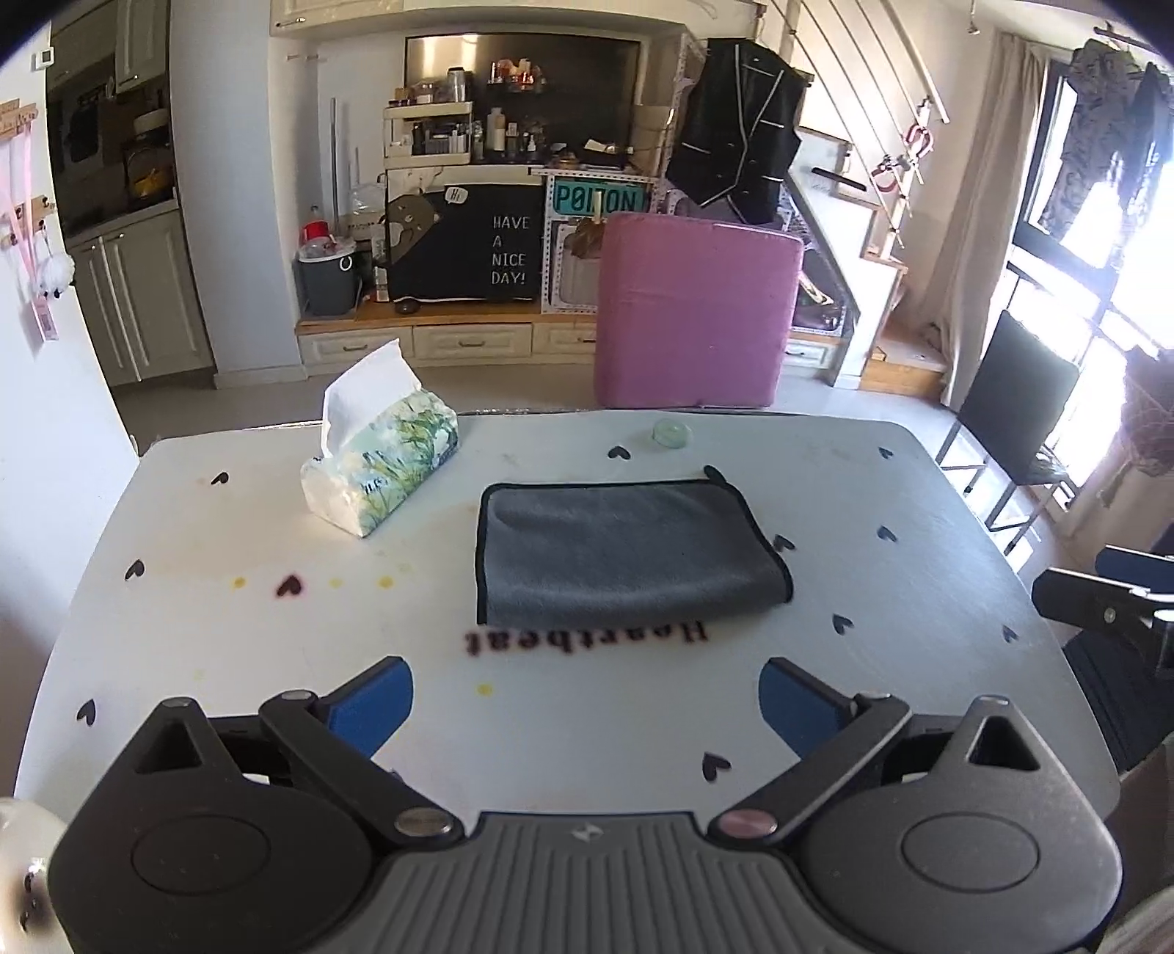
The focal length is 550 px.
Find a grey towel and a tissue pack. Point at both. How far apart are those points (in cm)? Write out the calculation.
Grey towel: pixel (624, 551), depth ≈ 54.0 cm
Tissue pack: pixel (382, 461), depth ≈ 52.3 cm
Difference in the image plane ≈ 25.9 cm
Depth difference = 54.0 - 52.3 = 1.7 cm
Straight-line distance = √(difference in the image plane² + depth difference²) = √(25.9² + 1.7²) = 26.0 cm
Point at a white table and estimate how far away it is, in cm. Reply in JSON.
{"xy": [918, 499], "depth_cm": 67.1}
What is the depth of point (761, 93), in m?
1.383
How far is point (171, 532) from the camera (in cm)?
50.8
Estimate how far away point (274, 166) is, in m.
1.417
